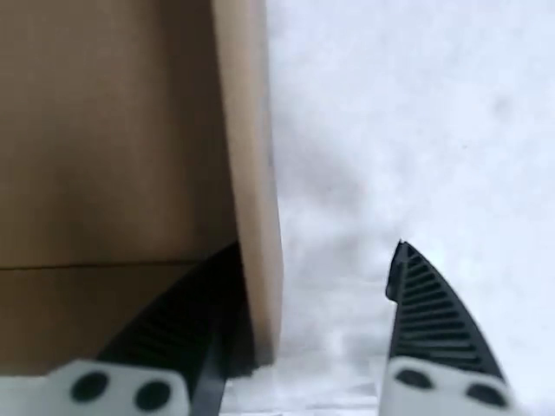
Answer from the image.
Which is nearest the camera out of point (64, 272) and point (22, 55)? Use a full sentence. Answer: Measured from the camera, the closer of point (64, 272) and point (22, 55) is point (22, 55).
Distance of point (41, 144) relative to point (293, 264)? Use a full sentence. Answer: As the crow flies, point (293, 264) to point (41, 144) is 95 mm.
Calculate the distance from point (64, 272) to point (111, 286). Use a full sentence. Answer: The distance separating point (64, 272) and point (111, 286) is roughly 20 mm.
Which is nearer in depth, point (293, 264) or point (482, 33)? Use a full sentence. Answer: Of point (293, 264) and point (482, 33), the lower depth value goes to point (482, 33).
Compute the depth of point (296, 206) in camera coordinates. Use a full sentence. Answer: The distance between the lens and point (296, 206) is 139 mm.
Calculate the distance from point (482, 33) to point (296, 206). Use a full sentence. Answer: The vector from point (482, 33) to point (296, 206) has a length of 78 mm.
